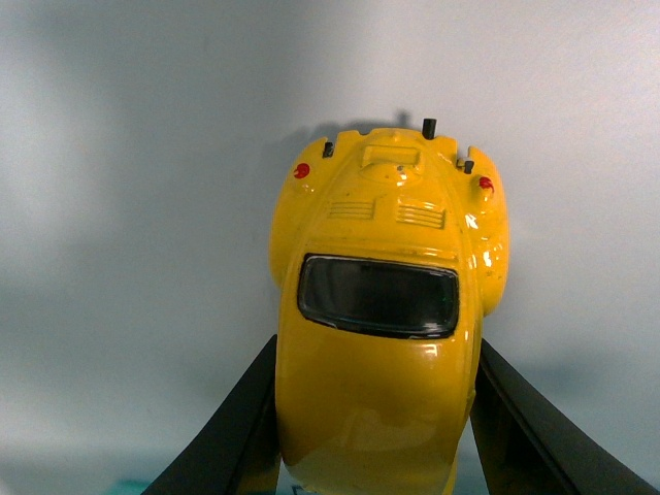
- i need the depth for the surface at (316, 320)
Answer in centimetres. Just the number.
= 6.9
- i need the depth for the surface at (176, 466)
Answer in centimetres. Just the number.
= 6.1
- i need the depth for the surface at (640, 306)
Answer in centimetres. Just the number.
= 10.3
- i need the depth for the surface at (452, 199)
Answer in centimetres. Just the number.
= 7.4
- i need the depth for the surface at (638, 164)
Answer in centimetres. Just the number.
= 8.7
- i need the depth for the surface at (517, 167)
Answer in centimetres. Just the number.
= 9.1
